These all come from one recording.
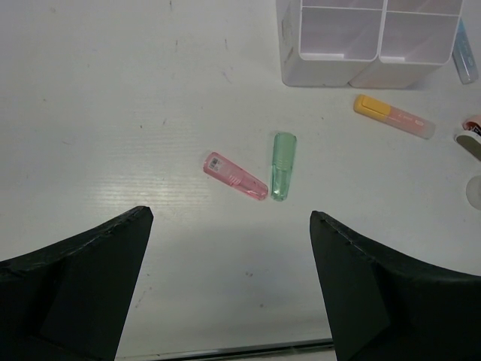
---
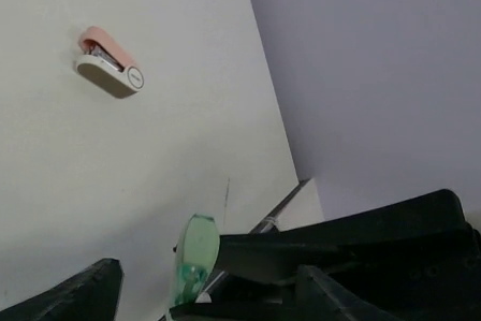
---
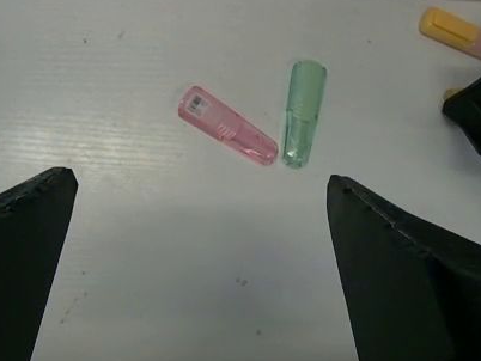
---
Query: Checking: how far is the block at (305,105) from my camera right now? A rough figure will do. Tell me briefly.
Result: From where the picture was taken, the block at (305,105) is about 369 millimeters away.
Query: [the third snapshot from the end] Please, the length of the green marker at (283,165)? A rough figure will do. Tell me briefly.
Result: The longest measurement of the green marker at (283,165) is around 86 millimeters.
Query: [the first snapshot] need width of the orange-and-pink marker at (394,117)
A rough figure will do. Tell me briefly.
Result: The breadth of the orange-and-pink marker at (394,117) is about 23 millimeters.
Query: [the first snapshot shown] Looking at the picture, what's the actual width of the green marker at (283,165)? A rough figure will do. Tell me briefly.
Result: The green marker at (283,165) is roughly 25 millimeters across.
